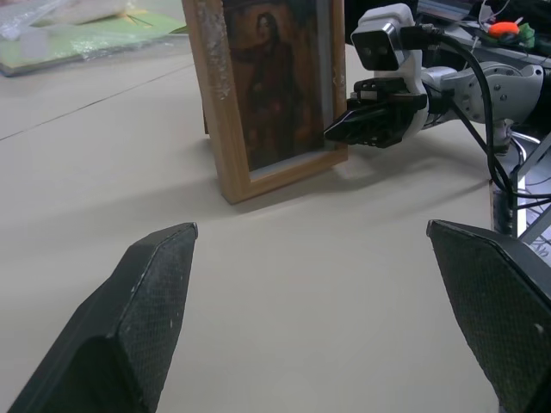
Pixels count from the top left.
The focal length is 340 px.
**what's the real distance the spot at 203,80 to the spot at 241,217
[millimeters] Number only.**
102

**Distance between the spot at 61,53 and the spot at 327,41 please
[millimeters] Number only.**
354

**What's the depth to the spot at 61,53 in millimeters? Number only.**
420

